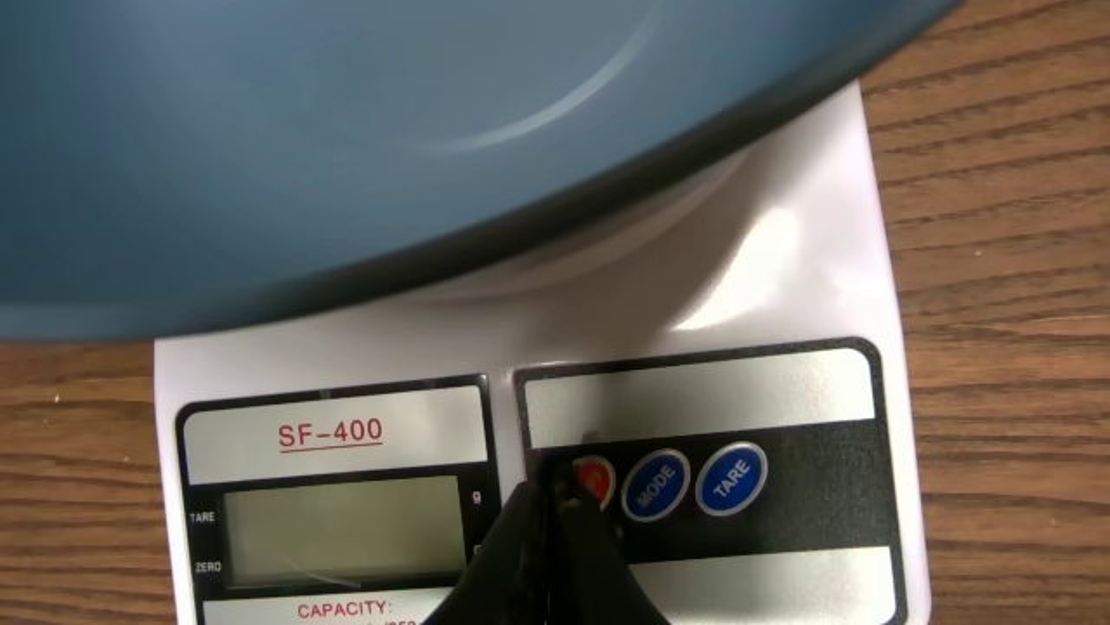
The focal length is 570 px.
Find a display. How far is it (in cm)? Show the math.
Position in the image: (352, 532)
Edge pixels: (341, 485), (348, 584)
Apparent size = sqrt((348 - 341)^2 + (584 - 485)^2) = 99 px
Real size: about 2.0 cm
Depth = focal length * real size / apparent size = 570 * 2.0 / 99 = 11.5 cm
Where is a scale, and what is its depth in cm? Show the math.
Position in the image: (672, 353)
Edge pixels: (159, 430), (902, 352)
Apparent size = sqrt((902 - 159)^2 + (430 - 352)^2) = 747 px
Real size: about 15.0 cm
Depth = focal length * real size / apparent size = 570 * 15.0 / 747 = 11.4 cm
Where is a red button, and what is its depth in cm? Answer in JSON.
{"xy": [592, 466], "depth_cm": 10.9}
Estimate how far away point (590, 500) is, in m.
0.085
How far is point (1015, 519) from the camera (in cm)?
11.6
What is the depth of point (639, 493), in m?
0.108
